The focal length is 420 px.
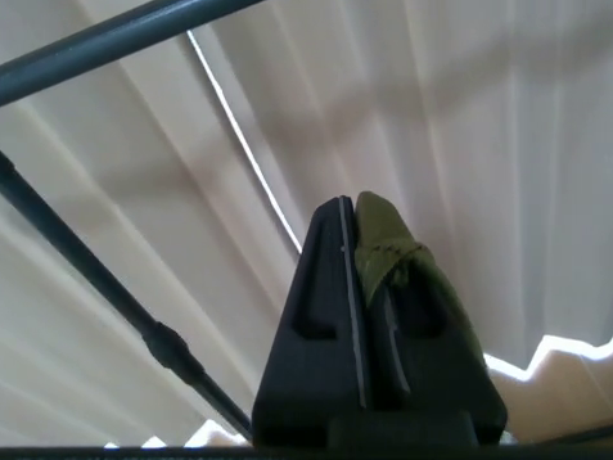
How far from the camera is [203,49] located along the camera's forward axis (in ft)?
1.646

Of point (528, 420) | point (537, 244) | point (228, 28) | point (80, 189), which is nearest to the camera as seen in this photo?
point (228, 28)

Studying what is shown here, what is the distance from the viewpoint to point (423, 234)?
756 mm

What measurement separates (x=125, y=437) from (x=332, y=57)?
116.9 cm

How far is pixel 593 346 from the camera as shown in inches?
40.10

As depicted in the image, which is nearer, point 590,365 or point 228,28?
point 228,28

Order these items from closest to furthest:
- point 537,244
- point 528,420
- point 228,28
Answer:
point 228,28
point 537,244
point 528,420

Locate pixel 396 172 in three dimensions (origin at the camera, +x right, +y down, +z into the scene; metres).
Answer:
(0.137, -0.089, 0.647)

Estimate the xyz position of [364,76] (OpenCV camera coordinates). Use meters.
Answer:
(0.074, -0.202, 0.548)

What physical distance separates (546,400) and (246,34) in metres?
1.045

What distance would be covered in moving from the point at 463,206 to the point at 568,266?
30.2cm

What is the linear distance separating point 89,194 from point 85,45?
42.1 cm

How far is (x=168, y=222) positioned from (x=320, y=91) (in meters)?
0.317

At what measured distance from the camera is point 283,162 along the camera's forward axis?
0.617 meters

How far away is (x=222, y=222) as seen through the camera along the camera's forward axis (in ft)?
2.368

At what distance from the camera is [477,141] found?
63.4cm

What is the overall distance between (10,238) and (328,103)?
1.896ft

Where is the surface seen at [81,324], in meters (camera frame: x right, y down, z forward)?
(-0.467, 0.195, 0.875)

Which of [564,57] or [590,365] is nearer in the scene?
[564,57]

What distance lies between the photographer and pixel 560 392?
39.23 inches

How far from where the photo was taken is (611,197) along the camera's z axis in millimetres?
709

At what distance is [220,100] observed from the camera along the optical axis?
1.794 ft

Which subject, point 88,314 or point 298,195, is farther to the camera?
point 88,314
